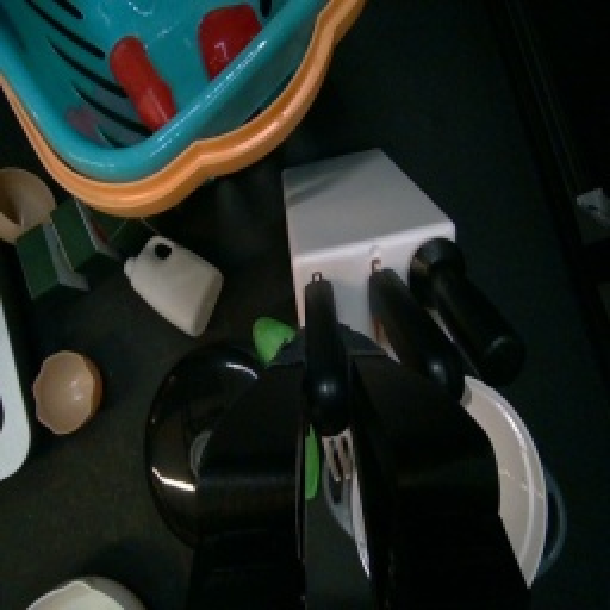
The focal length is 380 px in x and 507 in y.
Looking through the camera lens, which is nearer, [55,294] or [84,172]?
[84,172]

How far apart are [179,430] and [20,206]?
18.4 centimetres

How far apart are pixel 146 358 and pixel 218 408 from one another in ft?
0.227

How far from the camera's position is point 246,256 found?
0.996ft

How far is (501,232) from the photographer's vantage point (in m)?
0.301

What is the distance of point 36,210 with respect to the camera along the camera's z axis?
0.296m

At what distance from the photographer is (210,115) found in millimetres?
171

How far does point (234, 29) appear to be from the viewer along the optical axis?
0.935 ft

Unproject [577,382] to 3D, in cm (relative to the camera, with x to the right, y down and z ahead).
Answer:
(21.1, 4.6, 28.9)

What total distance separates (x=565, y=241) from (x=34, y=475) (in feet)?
1.441

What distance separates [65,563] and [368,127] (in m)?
0.352

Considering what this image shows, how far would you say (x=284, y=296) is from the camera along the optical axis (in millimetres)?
300

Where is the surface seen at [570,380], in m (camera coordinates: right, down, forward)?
(0.206, 0.045, 0.289)

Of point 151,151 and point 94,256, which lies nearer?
point 151,151

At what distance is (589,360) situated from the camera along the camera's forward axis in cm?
29.0

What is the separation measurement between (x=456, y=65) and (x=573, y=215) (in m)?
0.131

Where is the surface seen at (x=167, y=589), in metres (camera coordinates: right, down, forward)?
(-0.105, 0.163, 0.281)

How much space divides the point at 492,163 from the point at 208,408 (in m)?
0.270

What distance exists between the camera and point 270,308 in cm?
29.9

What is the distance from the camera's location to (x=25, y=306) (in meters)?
0.297

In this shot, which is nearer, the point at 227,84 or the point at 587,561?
the point at 227,84
